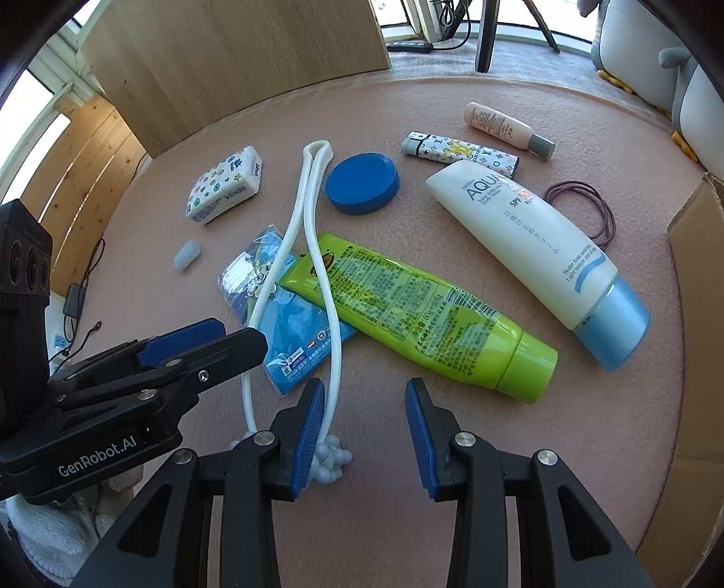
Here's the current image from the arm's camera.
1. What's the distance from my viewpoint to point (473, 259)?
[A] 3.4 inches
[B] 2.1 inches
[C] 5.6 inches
C
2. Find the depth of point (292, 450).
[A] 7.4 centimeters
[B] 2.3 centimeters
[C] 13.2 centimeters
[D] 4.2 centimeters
A
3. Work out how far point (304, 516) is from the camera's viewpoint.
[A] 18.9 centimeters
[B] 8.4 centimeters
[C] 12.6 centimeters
C
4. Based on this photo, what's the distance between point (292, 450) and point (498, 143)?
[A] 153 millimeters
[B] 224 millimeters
B
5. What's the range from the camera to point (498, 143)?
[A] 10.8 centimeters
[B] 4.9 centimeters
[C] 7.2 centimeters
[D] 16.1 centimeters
D
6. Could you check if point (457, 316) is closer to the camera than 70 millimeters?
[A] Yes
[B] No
B
